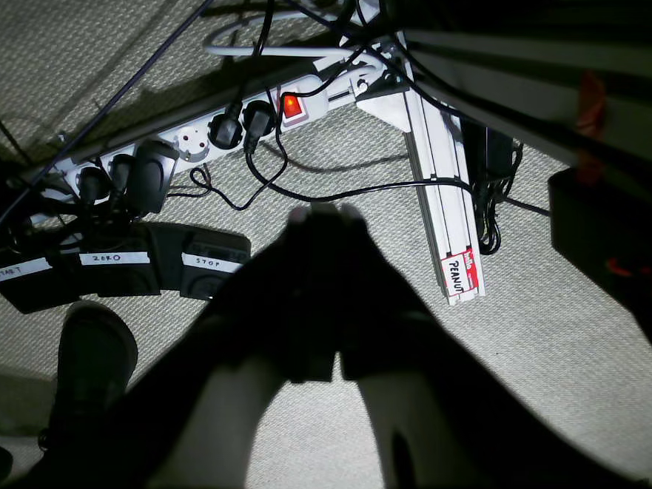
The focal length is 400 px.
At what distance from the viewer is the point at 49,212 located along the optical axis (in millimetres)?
481

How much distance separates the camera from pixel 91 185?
1.560 feet

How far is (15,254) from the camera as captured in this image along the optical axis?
48.9cm

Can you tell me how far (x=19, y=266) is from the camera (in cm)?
49.7

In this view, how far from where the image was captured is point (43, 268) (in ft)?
1.645

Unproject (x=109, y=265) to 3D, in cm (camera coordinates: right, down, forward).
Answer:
(-27.5, 2.6, 50.4)

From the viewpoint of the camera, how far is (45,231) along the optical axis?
1.607 ft

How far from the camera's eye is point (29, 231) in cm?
48.4

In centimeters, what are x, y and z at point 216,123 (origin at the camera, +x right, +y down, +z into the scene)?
(-12.5, -13.7, 45.5)

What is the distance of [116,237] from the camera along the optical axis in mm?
493
